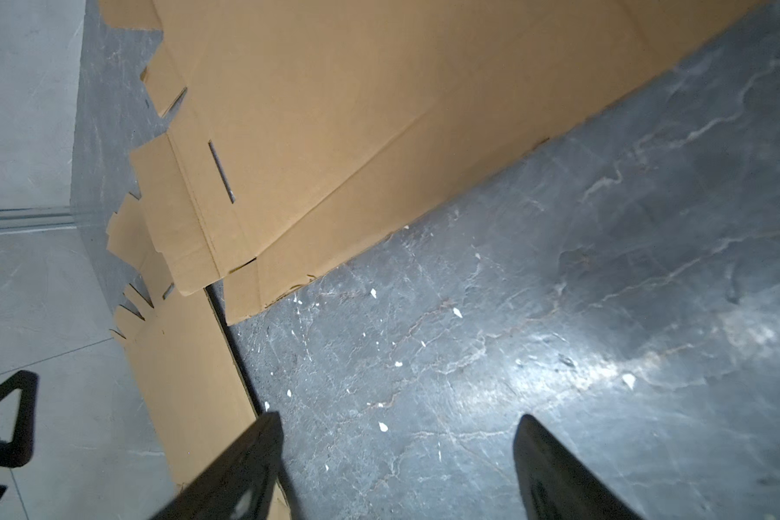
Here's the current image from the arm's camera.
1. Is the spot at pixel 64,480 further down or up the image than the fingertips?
In the image, the spot at pixel 64,480 appears further down.
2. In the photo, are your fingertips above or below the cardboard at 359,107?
The fingertips appear below the cardboard at 359,107 in the photo.
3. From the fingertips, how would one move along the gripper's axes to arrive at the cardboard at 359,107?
Looks like 20 millimeters to the left, 86 millimeters up and 130 millimeters forward.
